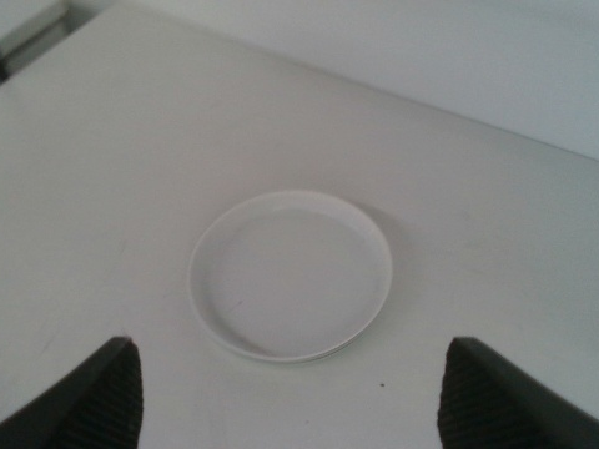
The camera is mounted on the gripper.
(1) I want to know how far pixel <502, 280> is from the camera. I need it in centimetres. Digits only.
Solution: 52.3
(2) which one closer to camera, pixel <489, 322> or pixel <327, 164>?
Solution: pixel <489, 322>
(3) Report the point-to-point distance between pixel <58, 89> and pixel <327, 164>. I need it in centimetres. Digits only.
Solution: 37.5
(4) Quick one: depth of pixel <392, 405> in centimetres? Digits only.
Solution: 45.4
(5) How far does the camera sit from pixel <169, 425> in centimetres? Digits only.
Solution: 45.2
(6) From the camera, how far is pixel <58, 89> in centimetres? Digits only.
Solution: 71.5
